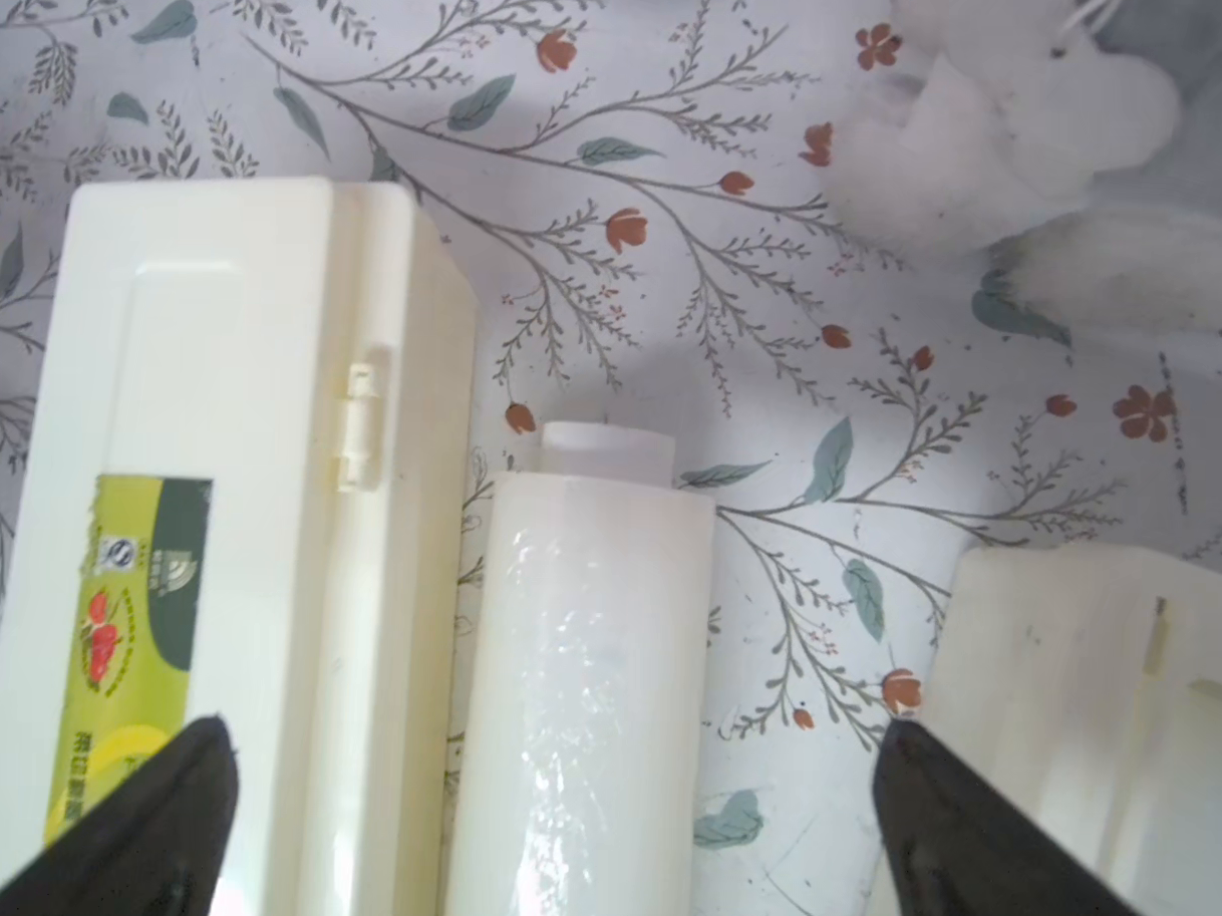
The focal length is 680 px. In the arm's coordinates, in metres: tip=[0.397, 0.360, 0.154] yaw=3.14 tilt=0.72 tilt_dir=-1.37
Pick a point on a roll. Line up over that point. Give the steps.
Roll: pixel (581, 675)
Going straight down, the gripper lands at: (613, 674)
Offset right in the image ≈ -0.008 m
Offset up in the image ≈ 0.000 m
Image right, in the arm's axes = (cos(yaw), sin(yaw)) = (cos(3.14), sin(3.14)) = (-1.000, 0.002)
Image up, in the arm's axes = (-sin(yaw), cos(yaw)) = (-0.002, -1.000)
Move = offset right * image right + offset up * image up = -0.008 * (-1.000, 0.002) + 0.000 * (-0.002, -1.000) = (0.008, 0.000) m
Target = tip + move = (0.397, 0.360) + (0.008, 0.000) = (0.405, 0.360) m
Distance to move = sqrt(0.008^2 + 0.000^2) = 0.008 m
Lined up before moving (within 0.02 m)? 0.008 < 0.02, so yes
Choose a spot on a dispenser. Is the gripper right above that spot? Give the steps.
Dispenser: pixel (247, 416)
Going straight down, the gripper lands at: (613, 674)
Offset right in the image ≈ -0.082 m
Offset up in the image ≈ 0.057 m
Image right, in the arm's axes = (cos(yaw), sin(yaw)) = (cos(3.14), sin(3.14)) = (-1.000, 0.002)
Image up, in the arm's axes = (-sin(yaw), cos(yaw)) = (-0.002, -1.000)
Move = offset right * image right + offset up * image up = -0.082 * (-1.000, 0.002) + 0.057 * (-0.002, -1.000) = (0.082, -0.057) m
Target = tip + move = (0.397, 0.360) + (0.082, -0.057) = (0.479, 0.303) m
Distance to move = sqrt(0.082^2 + (-0.057)^2) = 0.100 m
Lined up (within 0.02 m)? 0.100 >= 0.02, so no
